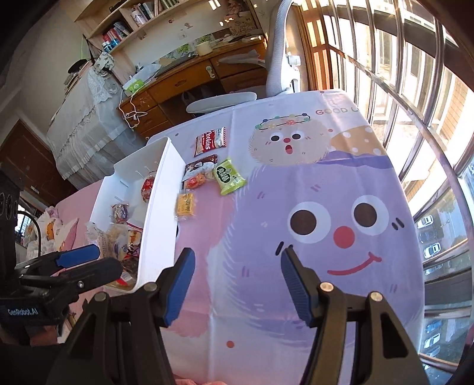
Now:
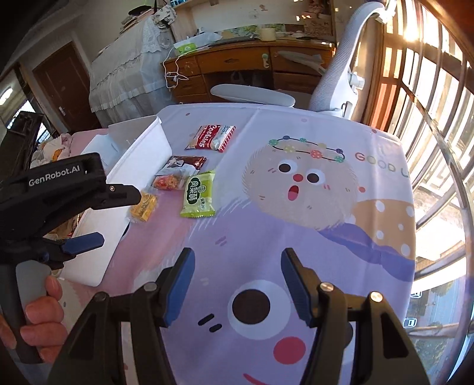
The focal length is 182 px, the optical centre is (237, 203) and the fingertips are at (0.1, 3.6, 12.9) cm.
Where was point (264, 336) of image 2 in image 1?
[322, 237]
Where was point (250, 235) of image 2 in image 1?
[277, 183]
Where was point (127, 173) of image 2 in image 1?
[164, 186]
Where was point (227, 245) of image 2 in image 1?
[266, 195]
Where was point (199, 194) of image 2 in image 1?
[229, 174]
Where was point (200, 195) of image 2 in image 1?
[230, 174]
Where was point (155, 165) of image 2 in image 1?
[179, 175]
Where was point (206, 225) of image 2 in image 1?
[244, 192]
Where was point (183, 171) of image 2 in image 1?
[205, 168]
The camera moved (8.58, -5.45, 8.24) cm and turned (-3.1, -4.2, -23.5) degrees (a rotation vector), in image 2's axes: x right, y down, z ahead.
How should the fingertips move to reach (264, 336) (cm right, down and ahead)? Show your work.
Match in image 1: (322, 237)
Lens distortion: too large to triangulate
Estimated depth ≈ 14.9 cm
Right of the camera ≈ 2.8 cm
Down from the camera ≈ 13.6 cm
Offset = (right, down, depth) - fingertips = (2.8, 13.6, 14.9) - (0.1, 3.6, 12.9) = (2.7, 10.0, 2.0) cm
Would closing now pinch that exact spot? no
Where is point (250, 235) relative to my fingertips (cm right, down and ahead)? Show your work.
Match in image 1: (277, 183)
Lens distortion: small
With the camera's turn undone = (277, 183) rotated by (3.1, 4.2, 23.5) degrees = (298, 194)
Disparity in x = 298 - 250 = 48 px
Pixels from centre = 298 - 237 = 61 px
Depth = (focal length · move right - pixels from centre · move ahead) / disparity = (182 · 8.58 - 61 · 8.24) / 48 = (1561.56 - 502.64) / 48 = 1058.92 / 48 = 22.1 cm
Right of the camera = (x - centre x) · depth / focal length = (250 - 237) · 22.1 / 182 = 1.6 cm
Down from the camera = (y - centre y) · depth / focal length = (235 - 203) · 22.1 / 182 = 3.9 cm
Offset = (right, down, depth) - fingertips = (1.6, 3.9, 22.1) - (0.1, 3.6, 12.9) = (1.5, 0.3, 9.2) cm
Would closing now pinch that exact spot? no
